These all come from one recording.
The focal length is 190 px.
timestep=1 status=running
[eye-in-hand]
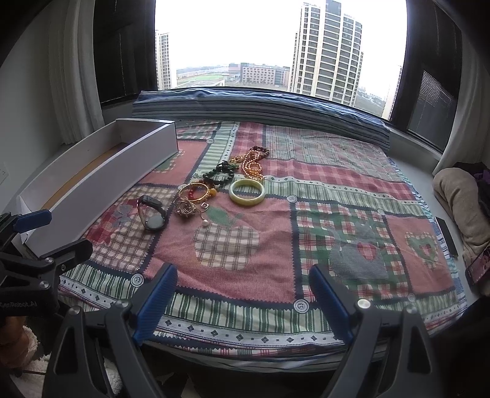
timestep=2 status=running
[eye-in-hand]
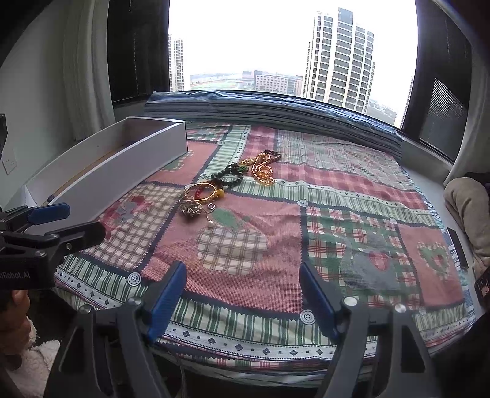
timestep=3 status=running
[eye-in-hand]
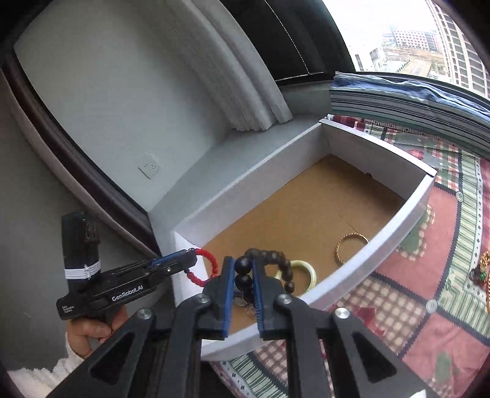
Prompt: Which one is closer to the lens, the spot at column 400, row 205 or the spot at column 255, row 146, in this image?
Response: The spot at column 400, row 205.

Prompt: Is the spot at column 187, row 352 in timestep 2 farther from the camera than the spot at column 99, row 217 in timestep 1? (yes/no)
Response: No.

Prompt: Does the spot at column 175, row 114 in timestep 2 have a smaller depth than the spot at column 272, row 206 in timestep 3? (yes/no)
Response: No.

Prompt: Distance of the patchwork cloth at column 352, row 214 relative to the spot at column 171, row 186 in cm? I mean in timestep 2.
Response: Roughly 40.7 cm.

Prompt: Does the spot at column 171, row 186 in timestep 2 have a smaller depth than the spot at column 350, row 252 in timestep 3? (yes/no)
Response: No.

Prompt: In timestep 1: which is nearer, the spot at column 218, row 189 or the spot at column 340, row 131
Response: The spot at column 218, row 189.

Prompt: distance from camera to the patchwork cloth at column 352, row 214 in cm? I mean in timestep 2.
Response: Roughly 35.7 cm.

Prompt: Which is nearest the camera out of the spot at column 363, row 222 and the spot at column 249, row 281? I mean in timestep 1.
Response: The spot at column 249, row 281.

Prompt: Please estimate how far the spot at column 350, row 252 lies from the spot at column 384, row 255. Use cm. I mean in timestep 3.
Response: Roughly 6.6 cm.

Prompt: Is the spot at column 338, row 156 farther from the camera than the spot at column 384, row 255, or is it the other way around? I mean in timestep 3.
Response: The spot at column 338, row 156.

